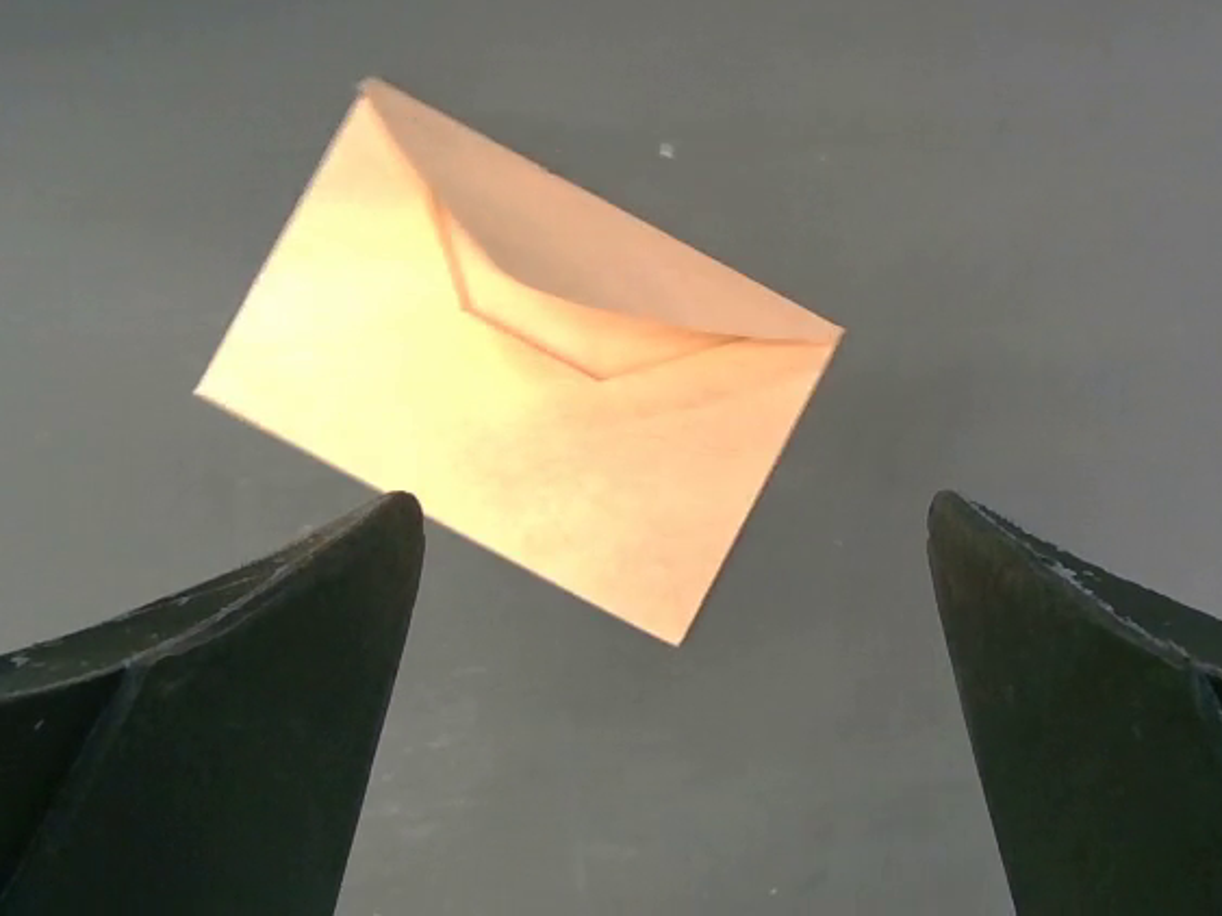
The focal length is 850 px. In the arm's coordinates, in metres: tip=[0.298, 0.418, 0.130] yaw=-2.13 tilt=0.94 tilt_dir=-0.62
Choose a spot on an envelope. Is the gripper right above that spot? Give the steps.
Envelope: pixel (465, 331)
Where the gripper would land: (649, 493)
Error right in the image ~ -0.056 m
Error up in the image ~ 0.049 m
Image right, in the arm's axes = (cos(yaw), sin(yaw)) = (cos(-2.13), sin(-2.13)) = (-0.531, -0.848)
Image up, in the arm's axes = (-sin(yaw), cos(yaw)) = (0.848, -0.531)
Move = error right * image right + error up * image up = -0.056 * (-0.531, -0.848) + 0.049 * (0.848, -0.531) = (0.071, 0.021) m
New position = tip + move = (0.298, 0.418) + (0.071, 0.021) = (0.369, 0.439) m
Length of the move = sqrt(0.071**2 + 0.021**2) = 0.074 m
Lined up (within 0.02 m)? 0.074 >= 0.02, so no
